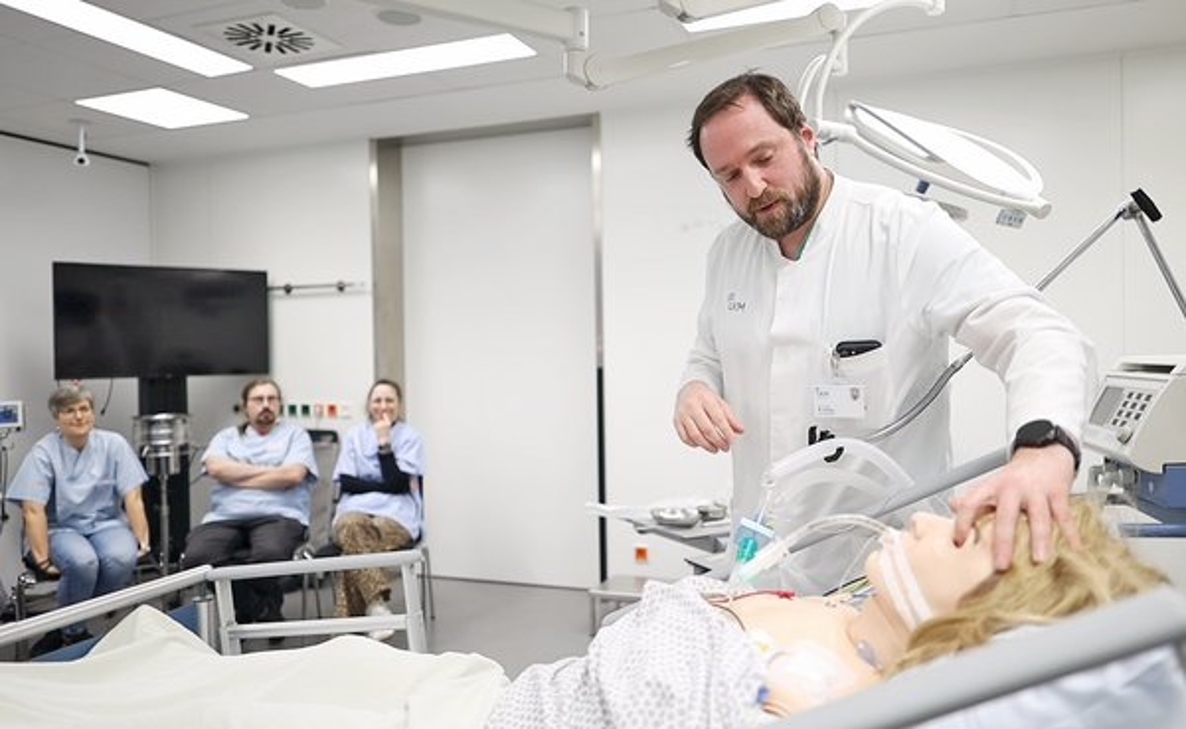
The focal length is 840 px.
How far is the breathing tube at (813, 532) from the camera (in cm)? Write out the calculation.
Edges: (728, 580), (888, 525)
Physical span ≈ 26.1 cm
Span in pixels = √((888 - 728)² + (580 - 525)²) = 169 px
Depth = focal length × physical span / span in pixels = 840 × 26.1 / 169 = 129.7 cm
